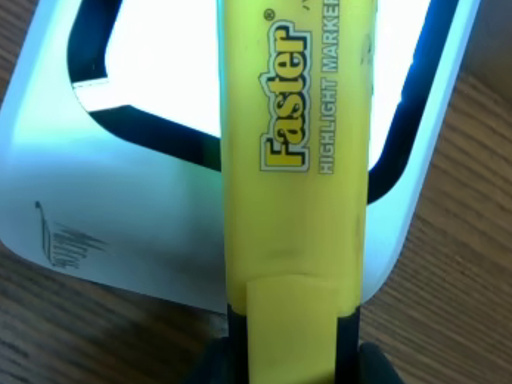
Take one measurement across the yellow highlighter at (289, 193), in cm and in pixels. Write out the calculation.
Actual size ≈ 2.2 cm
Edge pixels: (225, 193), (366, 193)
Size in pixels = 366 − 225 = 141 px
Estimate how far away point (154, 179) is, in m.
0.091
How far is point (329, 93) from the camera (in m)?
0.070
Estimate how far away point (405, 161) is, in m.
0.102
